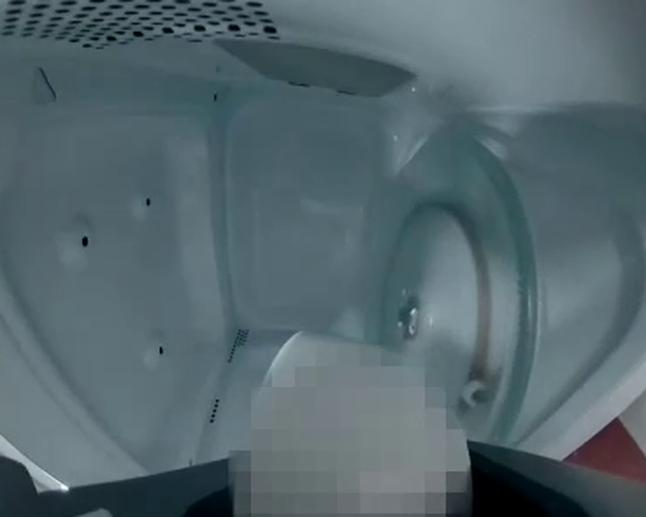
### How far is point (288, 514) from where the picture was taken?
I'd estimate 45 millimetres.

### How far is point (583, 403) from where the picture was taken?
I'd estimate 59 millimetres.

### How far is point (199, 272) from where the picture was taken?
I'd estimate 253 millimetres.

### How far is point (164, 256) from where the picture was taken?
I'd estimate 210 millimetres.

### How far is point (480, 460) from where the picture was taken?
I'd estimate 53 millimetres.

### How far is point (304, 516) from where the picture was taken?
I'd estimate 44 millimetres.

